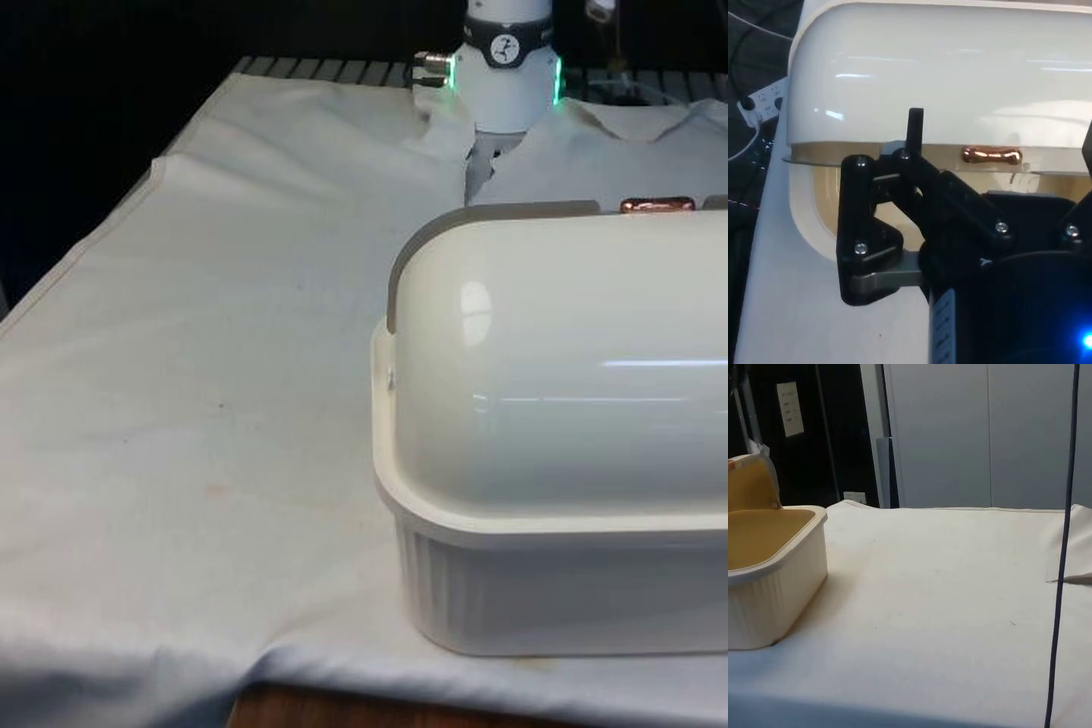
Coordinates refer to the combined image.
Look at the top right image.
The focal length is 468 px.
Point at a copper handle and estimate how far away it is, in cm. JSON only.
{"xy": [992, 154], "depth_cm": 33.6}
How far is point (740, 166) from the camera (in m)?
1.41
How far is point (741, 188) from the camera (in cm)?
140.8
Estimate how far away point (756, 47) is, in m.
1.38
